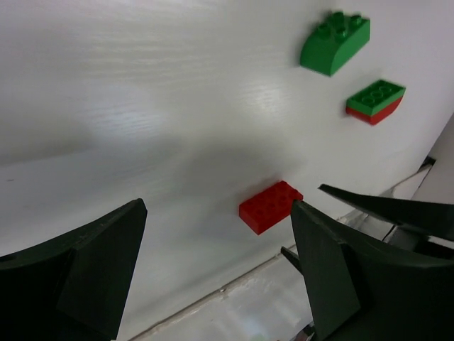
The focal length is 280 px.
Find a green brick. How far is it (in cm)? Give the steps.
Position in the image: (341, 35)
Edge pixels: (318, 25), (350, 58)
Size in pixels = √((350 − 318)² + (58 − 25)²) = 46 px
Real size ≈ 3.6 cm
Distance = focal length × real size ÷ size in pixels = 280 × 3.6 ÷ 46 = 21.9 cm
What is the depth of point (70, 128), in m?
0.149
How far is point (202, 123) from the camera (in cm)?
20.3
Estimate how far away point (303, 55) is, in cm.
22.5
